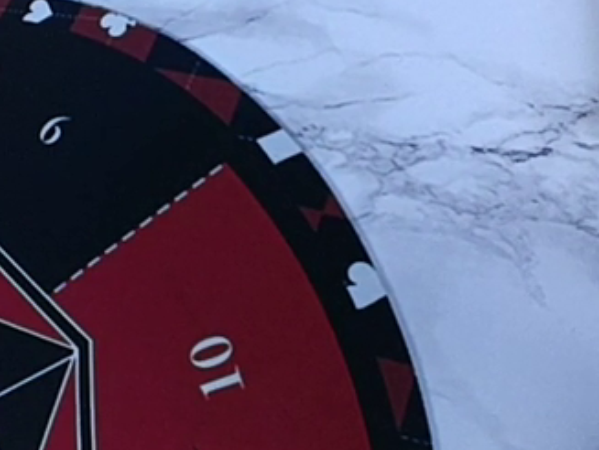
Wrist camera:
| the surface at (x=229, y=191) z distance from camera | 0.218 m |
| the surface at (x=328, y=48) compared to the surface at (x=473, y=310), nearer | the surface at (x=473, y=310) |
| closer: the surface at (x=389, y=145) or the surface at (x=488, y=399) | the surface at (x=488, y=399) |
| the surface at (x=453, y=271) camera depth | 0.204 m |
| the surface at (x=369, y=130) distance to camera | 0.225 m |
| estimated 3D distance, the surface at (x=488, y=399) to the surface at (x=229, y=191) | 0.111 m |
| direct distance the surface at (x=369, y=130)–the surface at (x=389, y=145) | 0.009 m |
